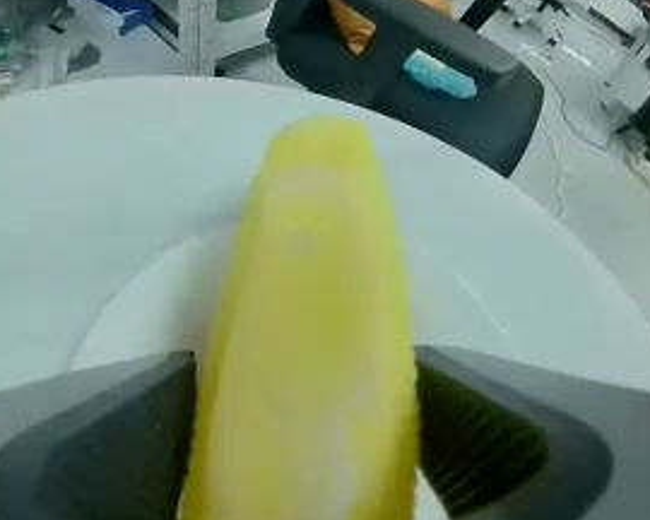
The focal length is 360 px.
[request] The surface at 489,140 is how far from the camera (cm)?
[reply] About 55.2 centimetres.
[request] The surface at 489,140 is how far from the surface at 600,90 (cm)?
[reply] About 212.7 centimetres.
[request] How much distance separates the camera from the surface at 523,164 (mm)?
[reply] About 1271 millimetres.
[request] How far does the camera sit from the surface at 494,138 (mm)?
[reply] About 561 millimetres.
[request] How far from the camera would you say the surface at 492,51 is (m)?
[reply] About 0.342 metres.
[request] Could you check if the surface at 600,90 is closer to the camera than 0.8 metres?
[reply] No.
